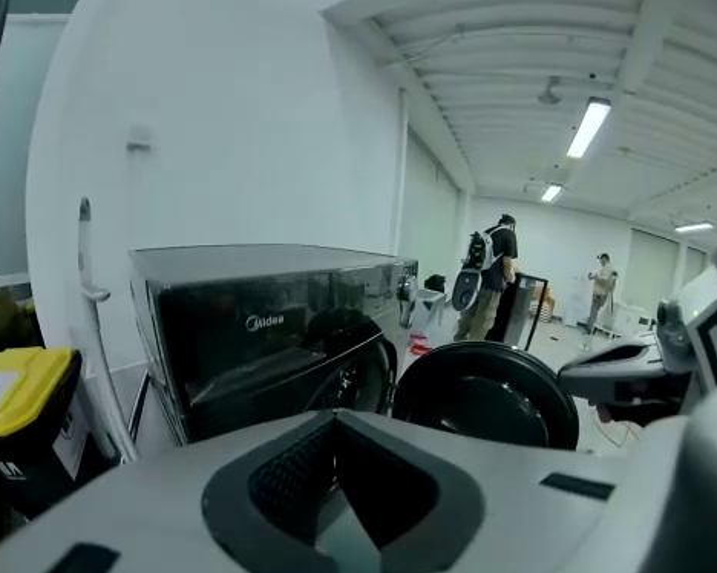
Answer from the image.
the spot at pixel (517, 322) camera range	2.5 metres.
the spot at pixel (477, 434) to the spot at pixel (471, 316) straight line	2.3 metres.
the spot at pixel (175, 176) depth estimate	0.6 metres.
